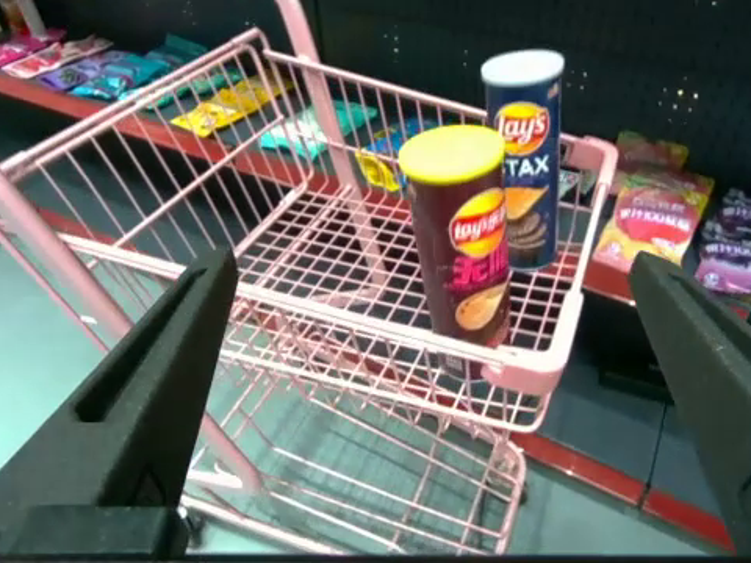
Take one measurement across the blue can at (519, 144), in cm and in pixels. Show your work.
Actual size ≈ 20.7 cm
Opposite edges: (514, 266), (523, 50)
Apparent size = √((523 − 514)² + (266 − 50)²) = 216 px
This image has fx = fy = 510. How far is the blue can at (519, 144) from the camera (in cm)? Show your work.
Depth = focal length × actual size ÷ apparent size = 510 × 20.7 ÷ 216 = 48.9 cm
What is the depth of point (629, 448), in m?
0.953
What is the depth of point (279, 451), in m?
1.049
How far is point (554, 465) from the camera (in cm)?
94.7
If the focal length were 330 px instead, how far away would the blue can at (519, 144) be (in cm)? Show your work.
Depth = focal length × actual size ÷ apparent size = 330 × 20.7 ÷ 216 = 31.6 cm
